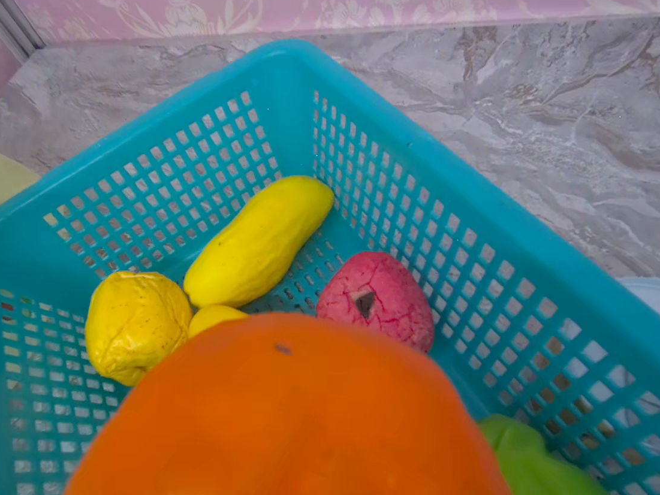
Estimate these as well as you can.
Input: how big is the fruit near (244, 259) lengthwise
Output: 12.0 cm
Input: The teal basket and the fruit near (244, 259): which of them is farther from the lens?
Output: the fruit
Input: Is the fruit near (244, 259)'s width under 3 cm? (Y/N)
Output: N
